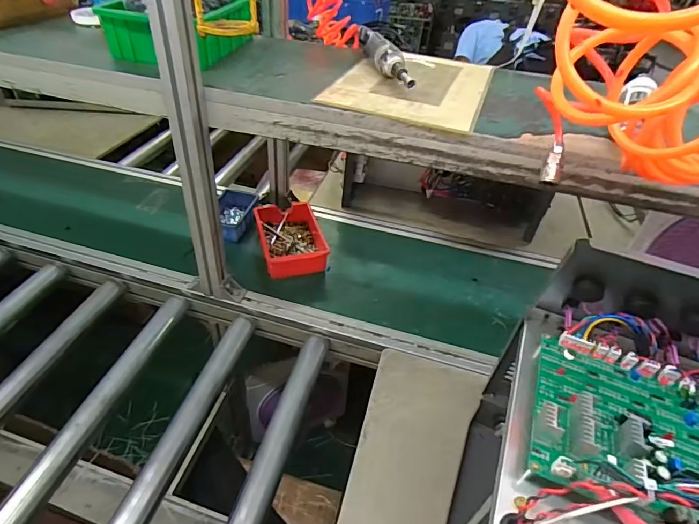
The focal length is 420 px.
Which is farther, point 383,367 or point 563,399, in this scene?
point 383,367

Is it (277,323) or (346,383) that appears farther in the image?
(346,383)

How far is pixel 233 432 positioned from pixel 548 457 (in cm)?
100.2

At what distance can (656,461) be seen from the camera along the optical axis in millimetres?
358

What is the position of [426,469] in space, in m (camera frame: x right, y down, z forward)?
(0.112, 0.302, 0.625)

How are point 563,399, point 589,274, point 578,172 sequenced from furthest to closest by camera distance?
point 578,172, point 589,274, point 563,399

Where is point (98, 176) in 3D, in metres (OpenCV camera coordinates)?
(-0.688, -0.234, 1.120)

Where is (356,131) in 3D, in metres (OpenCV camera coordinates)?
(0.009, -0.178, 0.580)

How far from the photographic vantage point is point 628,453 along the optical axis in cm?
36.6

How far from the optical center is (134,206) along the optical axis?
3.381 feet

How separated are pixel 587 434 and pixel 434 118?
400mm

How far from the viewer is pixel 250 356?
116.1cm

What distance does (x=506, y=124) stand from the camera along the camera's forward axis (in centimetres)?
56.0

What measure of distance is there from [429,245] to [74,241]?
2.675ft

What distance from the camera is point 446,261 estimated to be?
38.14 inches

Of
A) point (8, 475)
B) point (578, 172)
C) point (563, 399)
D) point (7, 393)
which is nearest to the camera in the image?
point (563, 399)

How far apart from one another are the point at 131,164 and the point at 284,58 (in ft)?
2.336

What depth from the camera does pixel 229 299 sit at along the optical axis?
81.5 centimetres

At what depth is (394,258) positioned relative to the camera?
96.0cm

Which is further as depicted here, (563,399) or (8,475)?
(8,475)

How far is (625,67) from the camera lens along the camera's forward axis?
1.132 ft

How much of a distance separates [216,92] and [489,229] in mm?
738

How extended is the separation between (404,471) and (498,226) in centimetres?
68.1
